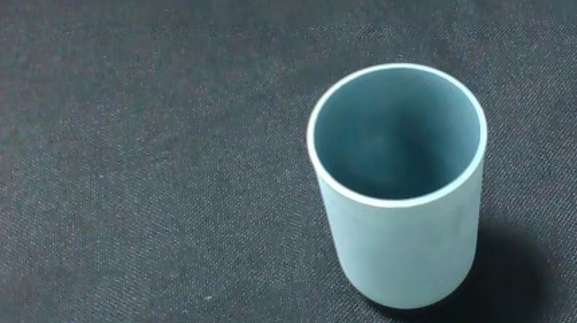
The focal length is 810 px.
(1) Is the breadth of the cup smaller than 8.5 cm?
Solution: Yes.
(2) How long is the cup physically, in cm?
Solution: About 11.0 cm.
